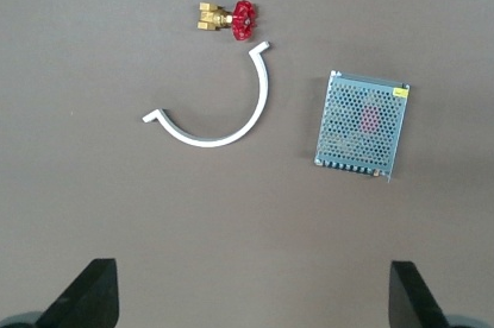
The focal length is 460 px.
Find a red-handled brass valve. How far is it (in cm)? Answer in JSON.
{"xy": [213, 18], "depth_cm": 60.0}
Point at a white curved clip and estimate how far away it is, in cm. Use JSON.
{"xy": [157, 115], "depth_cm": 62.2}
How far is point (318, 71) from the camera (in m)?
0.622
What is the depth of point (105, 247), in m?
0.680
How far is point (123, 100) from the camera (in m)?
0.647
